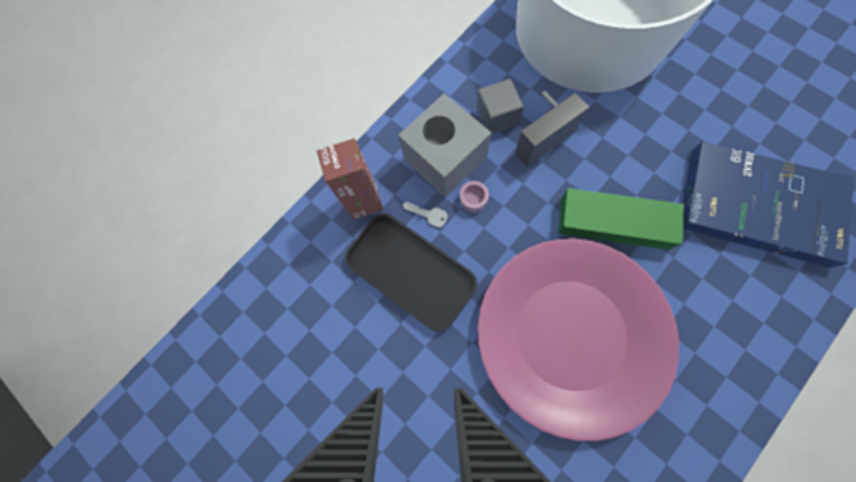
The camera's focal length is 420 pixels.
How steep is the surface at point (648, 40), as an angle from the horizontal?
roughly 86°
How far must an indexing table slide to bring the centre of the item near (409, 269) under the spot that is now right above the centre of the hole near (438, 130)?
roughly 144 millimeters
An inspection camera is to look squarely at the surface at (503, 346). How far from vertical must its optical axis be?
roughly 25°
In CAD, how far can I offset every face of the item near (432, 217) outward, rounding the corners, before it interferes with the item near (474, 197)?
roughly 20 millimeters
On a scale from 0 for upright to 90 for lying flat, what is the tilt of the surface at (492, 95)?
roughly 90°
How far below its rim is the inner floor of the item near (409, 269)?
roughly 9 millimeters
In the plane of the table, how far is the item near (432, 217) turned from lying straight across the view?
roughly 24°
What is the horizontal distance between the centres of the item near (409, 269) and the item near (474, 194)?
roughly 109 millimeters
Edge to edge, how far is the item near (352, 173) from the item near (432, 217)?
roughly 23 millimeters
